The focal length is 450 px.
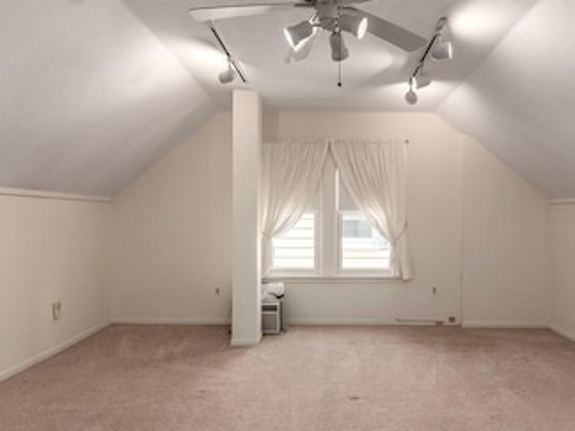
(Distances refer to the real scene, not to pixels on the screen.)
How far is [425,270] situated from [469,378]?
203 cm

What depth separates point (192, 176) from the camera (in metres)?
5.95

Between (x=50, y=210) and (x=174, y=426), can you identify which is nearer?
(x=174, y=426)

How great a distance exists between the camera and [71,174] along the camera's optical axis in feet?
15.6

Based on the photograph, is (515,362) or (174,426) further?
(515,362)

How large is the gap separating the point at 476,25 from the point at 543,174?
259 centimetres

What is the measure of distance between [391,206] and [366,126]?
1065 mm

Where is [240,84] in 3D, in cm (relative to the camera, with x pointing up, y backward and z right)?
(133, -467, -45)

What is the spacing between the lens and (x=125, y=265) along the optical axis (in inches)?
238

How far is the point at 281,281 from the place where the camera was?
5.78 m

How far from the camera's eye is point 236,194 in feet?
15.7

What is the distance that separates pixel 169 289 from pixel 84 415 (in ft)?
9.01

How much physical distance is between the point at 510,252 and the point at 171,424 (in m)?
4.39

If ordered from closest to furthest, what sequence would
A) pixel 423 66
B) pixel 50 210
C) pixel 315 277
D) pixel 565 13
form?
pixel 565 13 → pixel 423 66 → pixel 50 210 → pixel 315 277

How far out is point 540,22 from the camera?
9.10 feet

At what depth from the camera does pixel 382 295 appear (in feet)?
18.5

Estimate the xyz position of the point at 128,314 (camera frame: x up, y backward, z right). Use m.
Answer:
(-1.29, -6.03, -2.01)

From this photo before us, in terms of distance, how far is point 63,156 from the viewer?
14.1 feet

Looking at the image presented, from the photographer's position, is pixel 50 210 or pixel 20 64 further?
pixel 50 210

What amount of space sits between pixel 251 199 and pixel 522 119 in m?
2.78

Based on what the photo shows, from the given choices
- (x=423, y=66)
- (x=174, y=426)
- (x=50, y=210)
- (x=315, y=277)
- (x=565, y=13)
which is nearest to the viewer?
(x=565, y=13)

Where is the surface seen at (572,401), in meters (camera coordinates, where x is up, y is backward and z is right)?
(-1.39, -3.16, 2.13)
